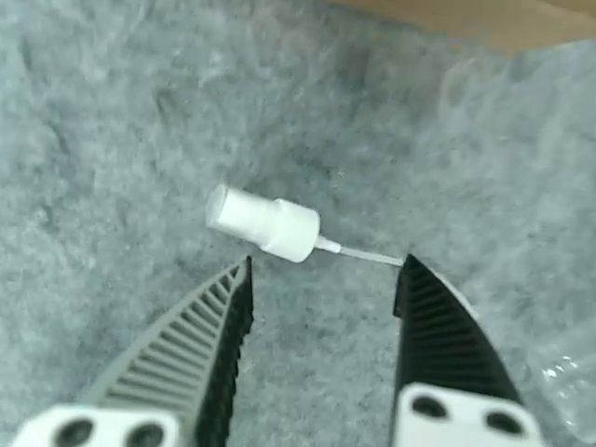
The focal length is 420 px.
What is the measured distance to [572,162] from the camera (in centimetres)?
19.5

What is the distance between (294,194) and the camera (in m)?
0.17

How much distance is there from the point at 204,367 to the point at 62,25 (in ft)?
0.43

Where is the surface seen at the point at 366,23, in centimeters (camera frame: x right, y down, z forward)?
(2.7, -7.8, 16.2)

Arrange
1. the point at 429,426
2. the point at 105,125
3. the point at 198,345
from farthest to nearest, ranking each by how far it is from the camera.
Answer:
1. the point at 105,125
2. the point at 198,345
3. the point at 429,426

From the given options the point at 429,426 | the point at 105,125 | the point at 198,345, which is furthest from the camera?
the point at 105,125

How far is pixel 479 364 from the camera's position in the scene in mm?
87

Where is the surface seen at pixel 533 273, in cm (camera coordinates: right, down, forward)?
(11.5, 2.3, 20.4)

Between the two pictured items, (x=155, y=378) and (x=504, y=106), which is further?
(x=504, y=106)

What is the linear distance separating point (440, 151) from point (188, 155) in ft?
0.35

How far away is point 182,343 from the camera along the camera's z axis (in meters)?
0.10

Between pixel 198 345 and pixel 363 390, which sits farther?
pixel 363 390

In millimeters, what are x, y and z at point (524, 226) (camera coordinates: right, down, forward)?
(108, 1, 198)

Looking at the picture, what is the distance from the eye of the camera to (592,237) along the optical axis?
0.21 metres

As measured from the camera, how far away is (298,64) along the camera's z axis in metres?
0.16

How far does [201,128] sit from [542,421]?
9.07 inches

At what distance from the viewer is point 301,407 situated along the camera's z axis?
0.20 m

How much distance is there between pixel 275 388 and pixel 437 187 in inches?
4.57

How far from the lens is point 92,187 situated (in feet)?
0.53

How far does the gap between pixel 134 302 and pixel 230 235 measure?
0.159 feet

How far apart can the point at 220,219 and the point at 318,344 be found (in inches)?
3.02

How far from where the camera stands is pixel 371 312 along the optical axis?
193mm

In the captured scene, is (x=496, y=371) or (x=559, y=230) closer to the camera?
(x=496, y=371)
